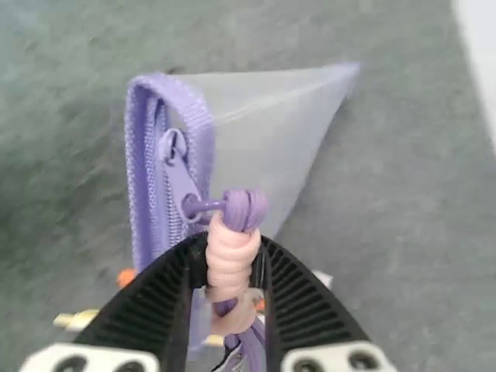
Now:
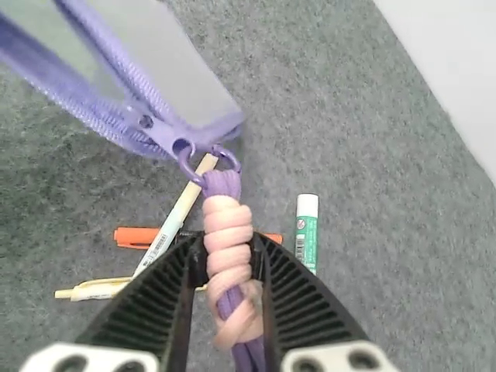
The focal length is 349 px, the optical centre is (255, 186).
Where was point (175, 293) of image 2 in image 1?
on the gripper
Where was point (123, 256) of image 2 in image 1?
hidden
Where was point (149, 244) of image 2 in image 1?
hidden
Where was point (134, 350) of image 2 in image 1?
on the gripper
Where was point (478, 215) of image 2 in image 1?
out of view
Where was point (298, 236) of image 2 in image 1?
hidden
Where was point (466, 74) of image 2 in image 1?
out of view
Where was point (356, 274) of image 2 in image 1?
hidden
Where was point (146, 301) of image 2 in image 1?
on the gripper
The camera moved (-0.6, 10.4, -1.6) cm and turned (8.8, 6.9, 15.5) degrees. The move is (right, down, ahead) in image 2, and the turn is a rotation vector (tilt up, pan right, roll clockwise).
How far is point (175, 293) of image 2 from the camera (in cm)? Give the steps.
Same point in image 1: it moves with the camera, so can't triangulate
Estimated depth ≈ 9.9 cm
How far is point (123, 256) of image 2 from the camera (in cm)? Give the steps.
Same point in image 1: hidden, so can't triangulate
Estimated depth ≈ 26.8 cm
